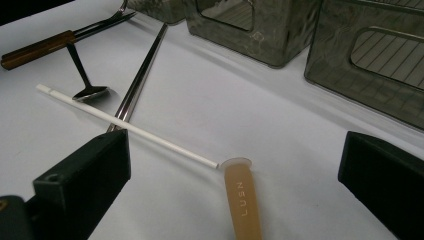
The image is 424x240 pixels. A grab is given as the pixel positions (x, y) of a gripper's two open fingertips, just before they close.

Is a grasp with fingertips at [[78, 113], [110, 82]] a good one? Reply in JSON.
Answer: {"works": true}

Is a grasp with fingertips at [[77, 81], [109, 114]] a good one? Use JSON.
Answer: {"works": false, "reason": "slips"}

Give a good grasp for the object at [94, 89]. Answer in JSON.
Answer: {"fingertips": [[76, 112], [106, 83]]}

